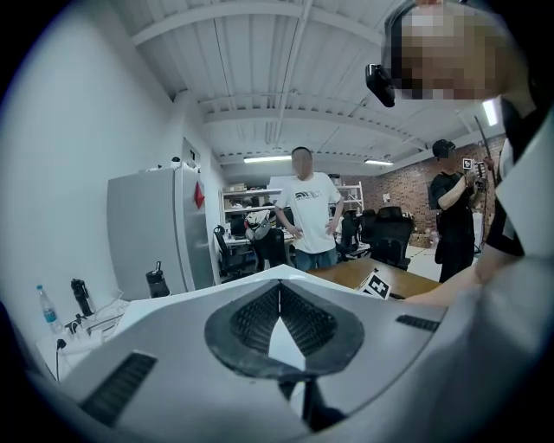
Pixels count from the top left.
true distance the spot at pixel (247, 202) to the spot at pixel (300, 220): 275cm.
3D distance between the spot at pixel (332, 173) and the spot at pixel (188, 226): 419cm.
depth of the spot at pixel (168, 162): 107cm.
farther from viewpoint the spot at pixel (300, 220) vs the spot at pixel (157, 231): The spot at pixel (300, 220).
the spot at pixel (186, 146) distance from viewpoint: 122cm.
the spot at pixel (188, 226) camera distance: 63cm.
